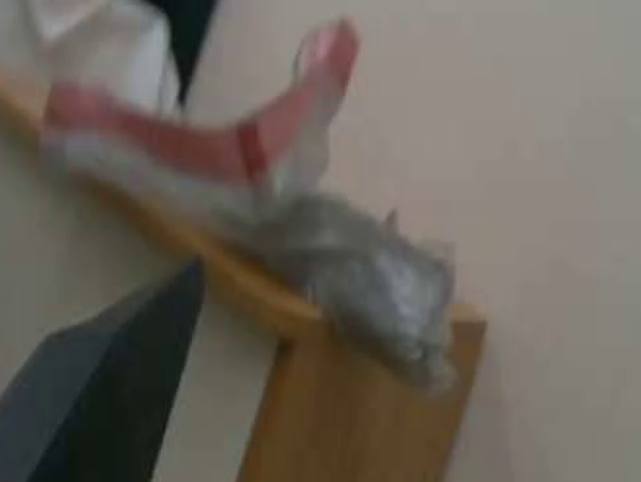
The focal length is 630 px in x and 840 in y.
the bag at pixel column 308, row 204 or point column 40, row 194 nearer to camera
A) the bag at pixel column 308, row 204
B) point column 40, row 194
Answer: A
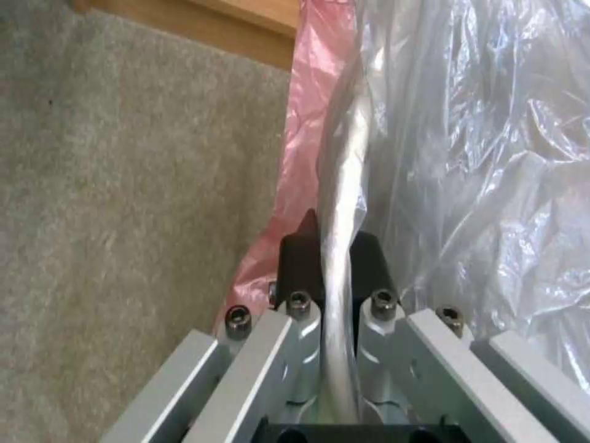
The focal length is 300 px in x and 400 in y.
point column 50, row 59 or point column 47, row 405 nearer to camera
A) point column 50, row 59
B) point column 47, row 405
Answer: B
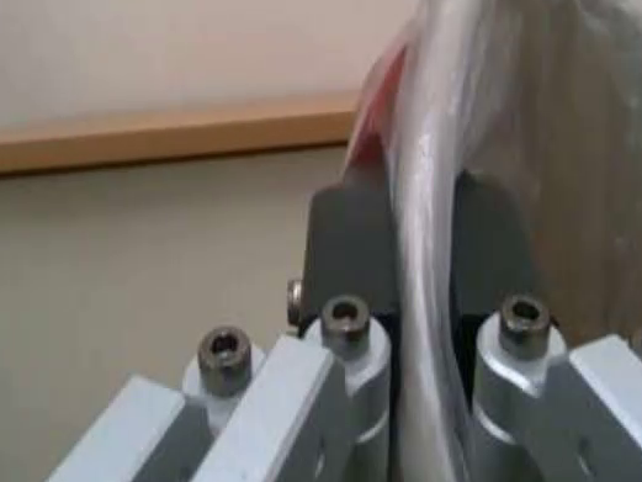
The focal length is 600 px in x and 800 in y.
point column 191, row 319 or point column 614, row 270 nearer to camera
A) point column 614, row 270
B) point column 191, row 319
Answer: A
